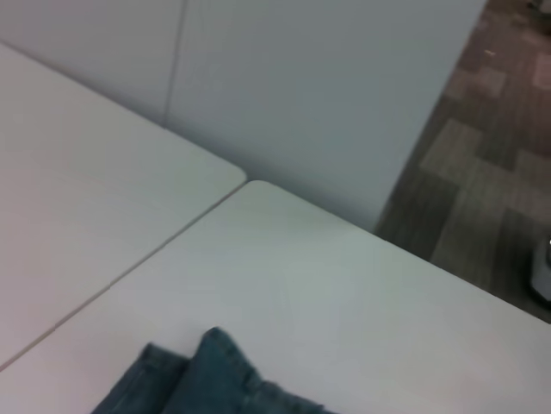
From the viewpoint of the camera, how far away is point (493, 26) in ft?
19.117

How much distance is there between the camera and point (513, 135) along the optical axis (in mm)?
3426

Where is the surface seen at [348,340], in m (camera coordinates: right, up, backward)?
(0.088, -0.146, -0.587)

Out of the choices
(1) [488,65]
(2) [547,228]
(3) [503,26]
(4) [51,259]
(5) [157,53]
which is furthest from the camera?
(3) [503,26]

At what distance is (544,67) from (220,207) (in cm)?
525.2

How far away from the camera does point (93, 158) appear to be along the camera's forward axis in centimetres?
75.1

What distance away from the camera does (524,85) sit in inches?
174.65

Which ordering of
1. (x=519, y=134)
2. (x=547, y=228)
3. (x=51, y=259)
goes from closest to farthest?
(x=51, y=259), (x=547, y=228), (x=519, y=134)

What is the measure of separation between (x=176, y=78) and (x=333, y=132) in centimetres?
27.5

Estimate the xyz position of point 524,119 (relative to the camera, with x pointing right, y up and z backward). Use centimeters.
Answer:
(180.5, 63.9, -375.2)

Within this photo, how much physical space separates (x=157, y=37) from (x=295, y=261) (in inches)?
16.95

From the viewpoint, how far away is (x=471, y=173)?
9.223ft

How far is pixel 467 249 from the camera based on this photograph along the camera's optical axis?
86.78 inches

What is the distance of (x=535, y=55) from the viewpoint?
208.48 inches

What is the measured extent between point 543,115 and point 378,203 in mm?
3719

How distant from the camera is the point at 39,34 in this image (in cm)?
93.0

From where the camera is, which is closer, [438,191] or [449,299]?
[449,299]

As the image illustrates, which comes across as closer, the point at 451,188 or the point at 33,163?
the point at 33,163

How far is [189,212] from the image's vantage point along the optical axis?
70.5 centimetres

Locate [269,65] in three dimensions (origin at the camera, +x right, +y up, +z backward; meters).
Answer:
(-0.001, 0.211, -0.771)

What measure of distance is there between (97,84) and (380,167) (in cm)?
51.5

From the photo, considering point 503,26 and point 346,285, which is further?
point 503,26

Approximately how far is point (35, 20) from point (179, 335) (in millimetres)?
673
